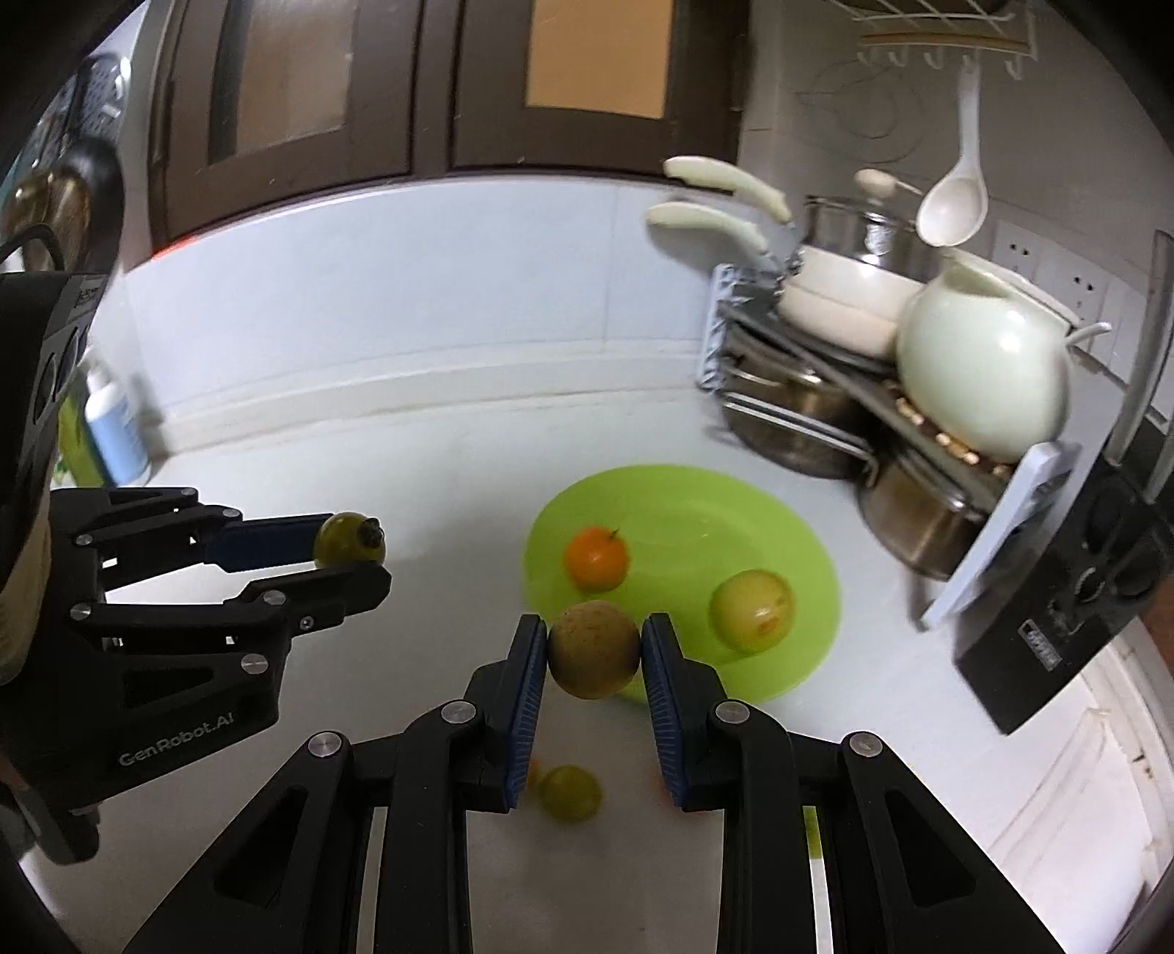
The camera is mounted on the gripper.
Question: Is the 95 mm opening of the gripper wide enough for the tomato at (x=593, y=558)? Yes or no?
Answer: Yes.

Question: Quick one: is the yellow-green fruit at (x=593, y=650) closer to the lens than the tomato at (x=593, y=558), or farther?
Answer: Closer.

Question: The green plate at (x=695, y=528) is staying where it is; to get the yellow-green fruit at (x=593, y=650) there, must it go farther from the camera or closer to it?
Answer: Farther.

